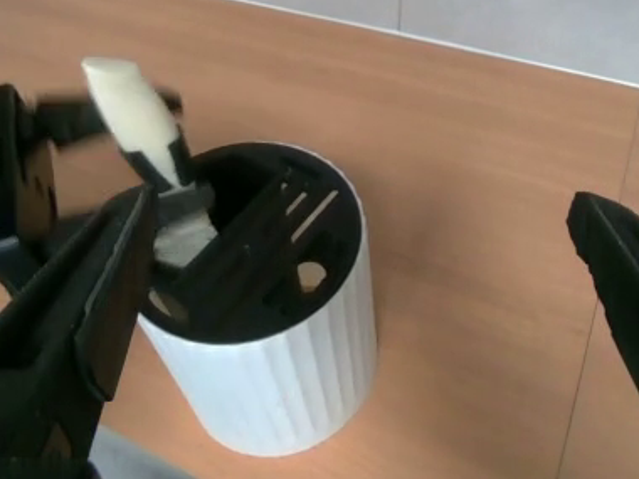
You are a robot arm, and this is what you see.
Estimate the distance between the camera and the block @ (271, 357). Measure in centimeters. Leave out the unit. 32.2
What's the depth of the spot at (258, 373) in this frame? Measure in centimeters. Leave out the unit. 33.1
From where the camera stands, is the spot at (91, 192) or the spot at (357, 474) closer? spot at (357, 474)
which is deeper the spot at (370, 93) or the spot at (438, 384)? spot at (370, 93)
